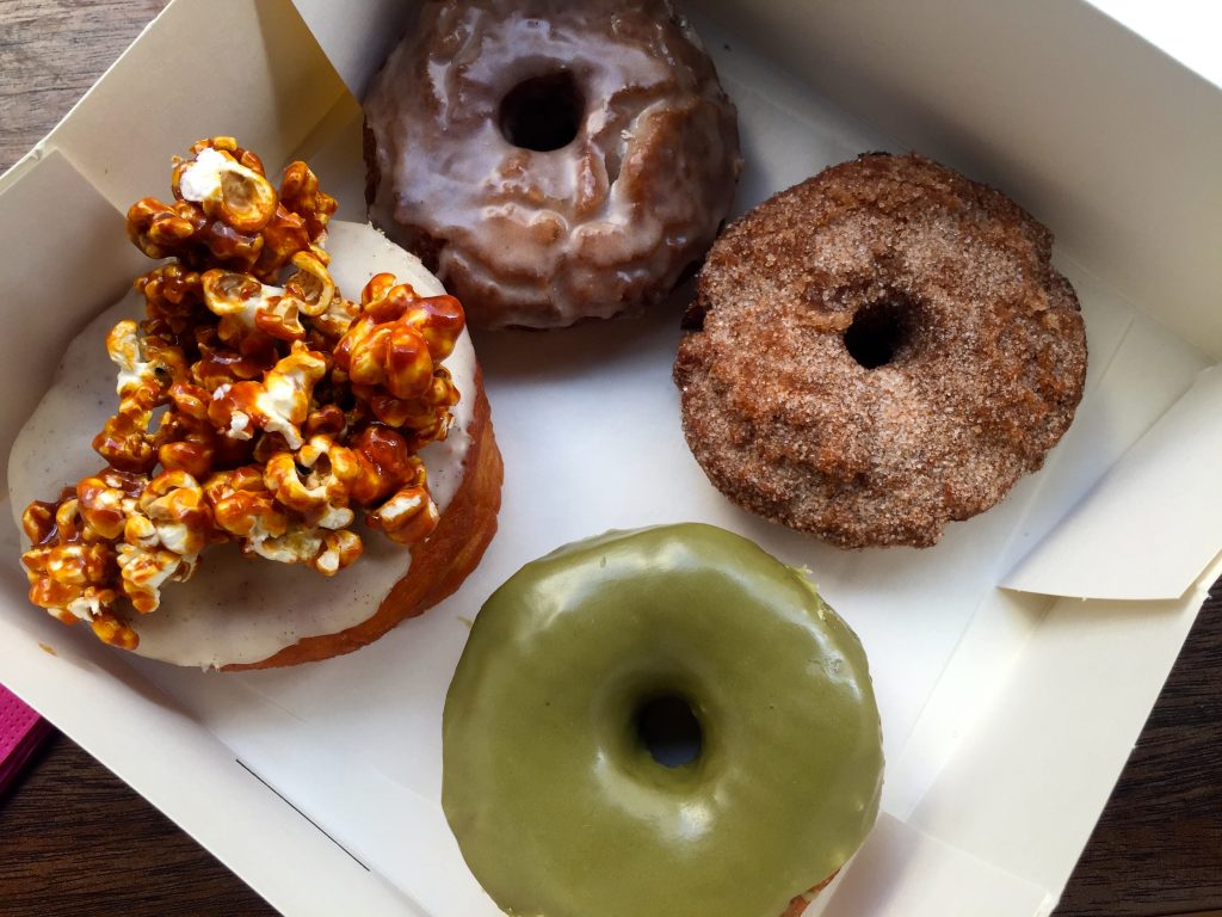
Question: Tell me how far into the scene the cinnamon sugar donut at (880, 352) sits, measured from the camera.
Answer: Around 38.6 cm.

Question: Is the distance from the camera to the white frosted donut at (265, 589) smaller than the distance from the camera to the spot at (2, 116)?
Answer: yes

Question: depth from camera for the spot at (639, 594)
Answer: 33.7 cm or so.

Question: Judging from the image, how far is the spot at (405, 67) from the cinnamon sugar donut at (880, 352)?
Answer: 12.8 cm

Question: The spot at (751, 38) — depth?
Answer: 39.6 cm.

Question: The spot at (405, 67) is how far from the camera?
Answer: Depth: 37.0 cm.

